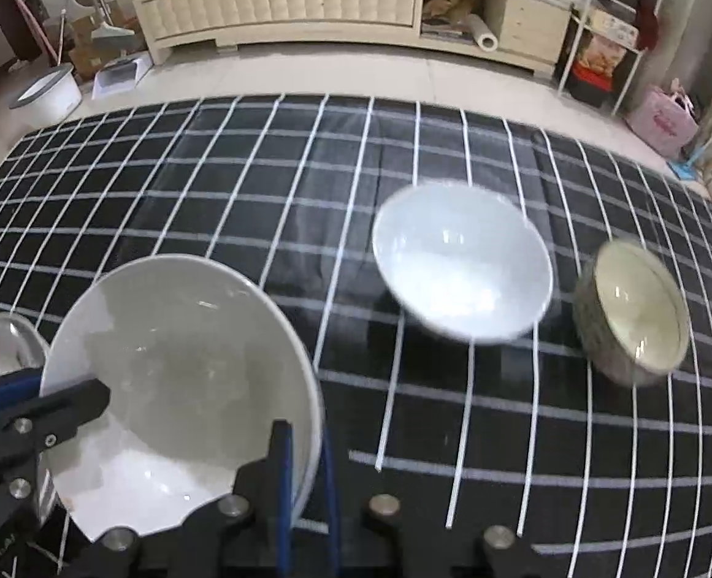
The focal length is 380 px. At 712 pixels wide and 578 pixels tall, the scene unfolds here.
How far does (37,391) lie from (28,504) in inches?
2.40

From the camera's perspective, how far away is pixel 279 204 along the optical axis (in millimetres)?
305

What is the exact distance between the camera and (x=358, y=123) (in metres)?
0.363

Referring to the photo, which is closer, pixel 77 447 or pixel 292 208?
pixel 77 447

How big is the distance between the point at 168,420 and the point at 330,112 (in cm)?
34.3

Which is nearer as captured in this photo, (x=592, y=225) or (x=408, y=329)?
(x=408, y=329)

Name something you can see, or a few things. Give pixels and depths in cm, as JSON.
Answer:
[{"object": "smaller white bowl", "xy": [462, 263], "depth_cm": 26.3}]

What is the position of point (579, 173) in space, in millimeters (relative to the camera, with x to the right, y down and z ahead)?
(251, -134, 350)

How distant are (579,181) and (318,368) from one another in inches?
13.19

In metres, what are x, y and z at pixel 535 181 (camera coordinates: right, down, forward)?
(0.181, -0.110, 0.335)

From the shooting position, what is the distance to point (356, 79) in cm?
118.1

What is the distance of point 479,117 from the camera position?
1.251 feet

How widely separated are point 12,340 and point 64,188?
0.222 meters

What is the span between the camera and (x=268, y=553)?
6.1cm

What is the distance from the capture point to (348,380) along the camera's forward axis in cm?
23.3

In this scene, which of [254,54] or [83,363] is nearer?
[83,363]

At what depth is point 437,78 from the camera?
1.212 m

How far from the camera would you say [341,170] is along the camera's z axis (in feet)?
1.070
